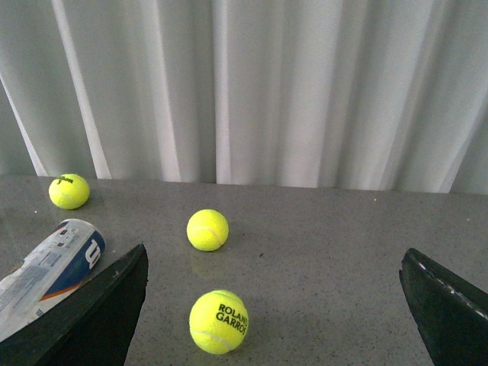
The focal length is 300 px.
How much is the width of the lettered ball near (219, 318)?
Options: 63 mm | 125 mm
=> 63 mm
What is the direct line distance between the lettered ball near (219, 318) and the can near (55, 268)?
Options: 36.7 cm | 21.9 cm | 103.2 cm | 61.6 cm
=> 21.9 cm
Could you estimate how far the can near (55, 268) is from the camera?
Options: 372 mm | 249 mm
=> 372 mm
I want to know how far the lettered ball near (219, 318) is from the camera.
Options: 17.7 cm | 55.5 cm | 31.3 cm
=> 31.3 cm
